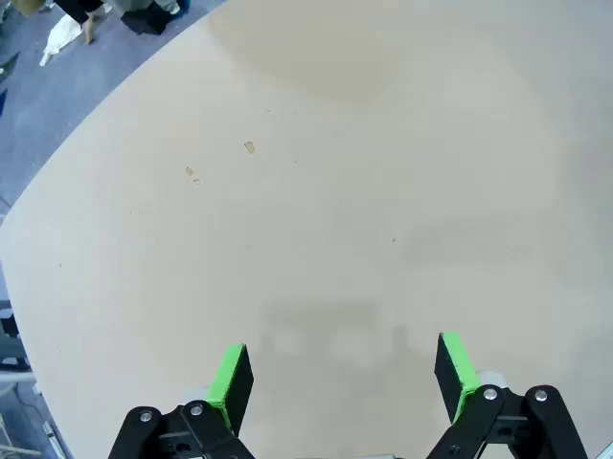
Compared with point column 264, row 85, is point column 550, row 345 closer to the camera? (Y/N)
Y

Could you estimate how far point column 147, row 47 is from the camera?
about 1519 millimetres

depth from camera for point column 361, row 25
about 277 millimetres

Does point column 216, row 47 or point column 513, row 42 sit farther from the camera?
point column 216, row 47

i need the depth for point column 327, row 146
about 264 millimetres

